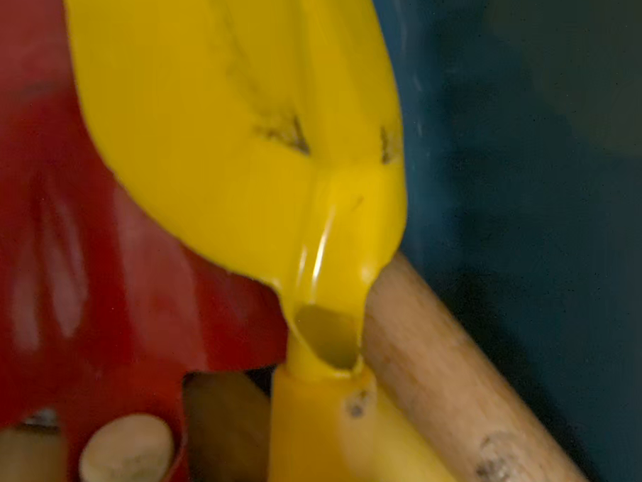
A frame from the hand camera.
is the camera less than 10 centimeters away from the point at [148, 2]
yes
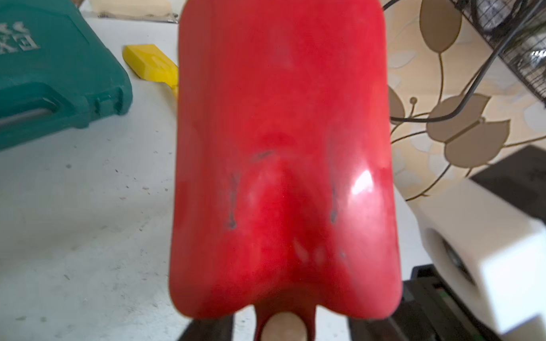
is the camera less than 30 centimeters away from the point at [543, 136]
no
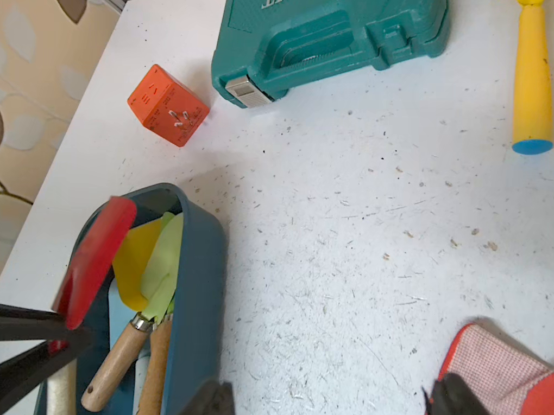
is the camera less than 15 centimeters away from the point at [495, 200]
no
